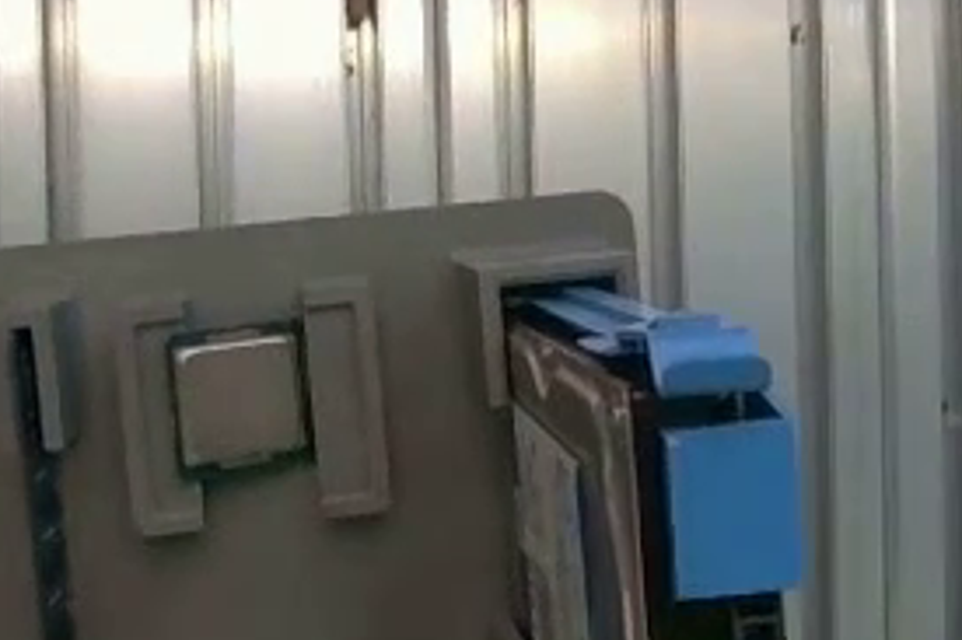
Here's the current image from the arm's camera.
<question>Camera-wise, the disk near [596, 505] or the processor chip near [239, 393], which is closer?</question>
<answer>The disk.</answer>
